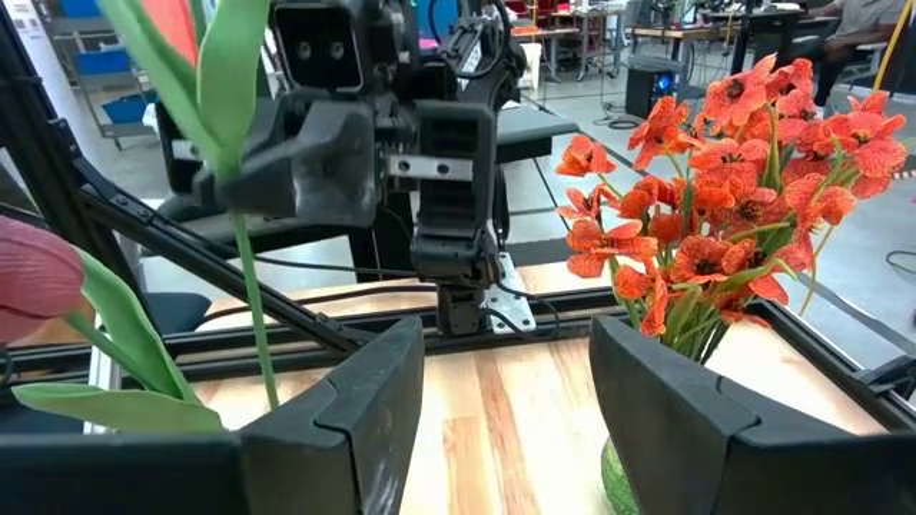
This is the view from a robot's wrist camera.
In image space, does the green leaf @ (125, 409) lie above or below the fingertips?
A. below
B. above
A
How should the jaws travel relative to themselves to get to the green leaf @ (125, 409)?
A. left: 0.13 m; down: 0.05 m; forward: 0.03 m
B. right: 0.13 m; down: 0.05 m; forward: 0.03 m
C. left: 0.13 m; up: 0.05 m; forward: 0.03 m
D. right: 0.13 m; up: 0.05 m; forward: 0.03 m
A
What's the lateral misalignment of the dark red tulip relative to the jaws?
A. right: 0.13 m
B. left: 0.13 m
B
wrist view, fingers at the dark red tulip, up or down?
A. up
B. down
A
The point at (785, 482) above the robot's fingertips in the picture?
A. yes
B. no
B
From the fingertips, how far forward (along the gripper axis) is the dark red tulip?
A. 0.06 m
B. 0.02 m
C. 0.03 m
B
